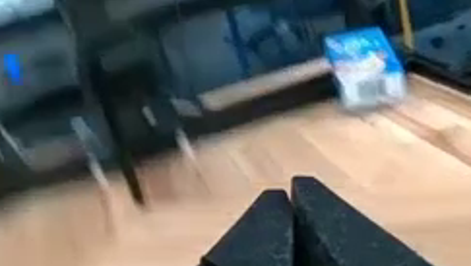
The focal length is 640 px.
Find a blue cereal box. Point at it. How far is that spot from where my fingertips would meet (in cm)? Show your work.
Where the fingertips would meet: pixel (295, 206), depth ≈ 10.9 cm
Blue cereal box: pixel (369, 74), depth ≈ 71.2 cm
Forward = object depth − fingertip depth = 71.2 − 10.9 = 60.3 cm
Right of the fingertips ≈ 14.1 cm
Down from the fingertips ≈ -4.4 cm
Total distance = √(forward² + right² + down²) = √(60.3² + 14.1² + (-4.4)²) = 62.1 cm
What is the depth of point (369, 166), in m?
0.589
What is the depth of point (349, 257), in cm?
7.5
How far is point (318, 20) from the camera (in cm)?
350.8
